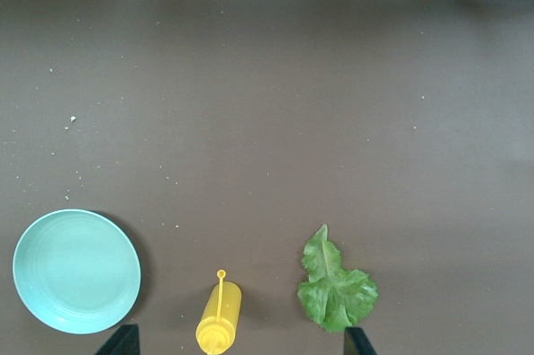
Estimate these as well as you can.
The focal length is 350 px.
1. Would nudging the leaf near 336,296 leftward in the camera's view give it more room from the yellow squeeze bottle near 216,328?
No.
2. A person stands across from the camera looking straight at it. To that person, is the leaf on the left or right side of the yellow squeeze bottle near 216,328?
Left.
